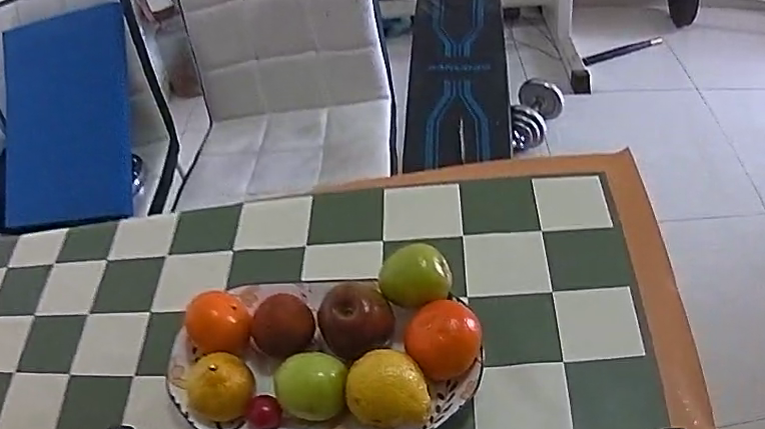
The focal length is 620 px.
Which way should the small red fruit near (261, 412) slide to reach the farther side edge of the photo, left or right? Right
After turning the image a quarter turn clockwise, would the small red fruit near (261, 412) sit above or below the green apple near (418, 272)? Above
